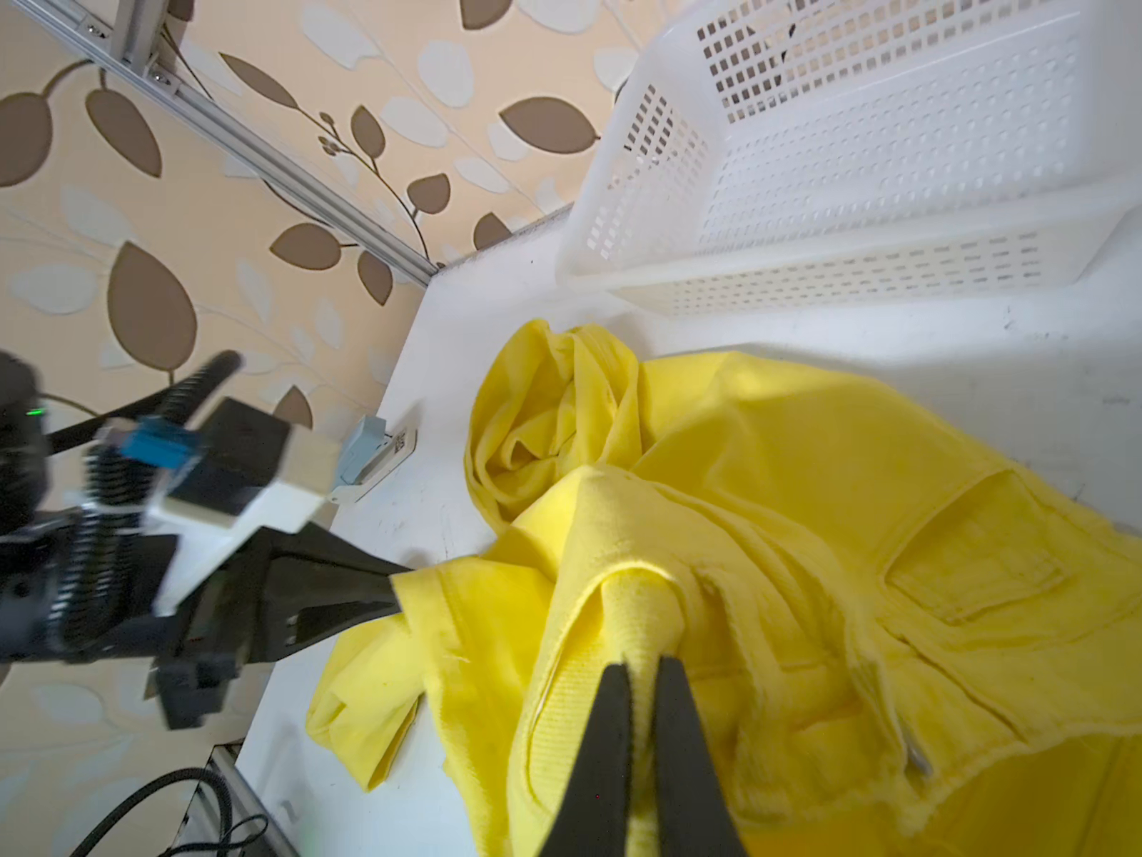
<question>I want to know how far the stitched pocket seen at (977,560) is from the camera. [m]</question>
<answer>0.22 meters</answer>
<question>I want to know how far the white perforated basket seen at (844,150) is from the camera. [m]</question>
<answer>0.38 meters</answer>
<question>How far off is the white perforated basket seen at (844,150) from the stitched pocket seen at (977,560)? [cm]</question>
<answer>30 centimeters</answer>
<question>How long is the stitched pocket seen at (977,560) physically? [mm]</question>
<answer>66 millimeters</answer>
